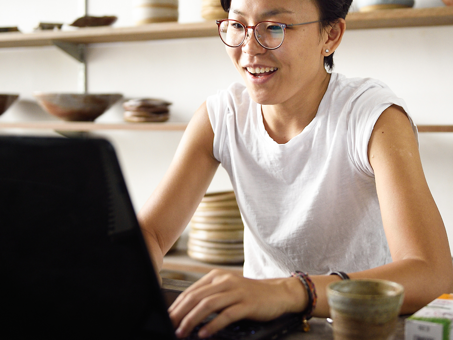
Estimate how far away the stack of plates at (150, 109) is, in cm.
213.1
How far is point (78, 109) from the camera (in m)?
2.19
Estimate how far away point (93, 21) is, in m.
2.17
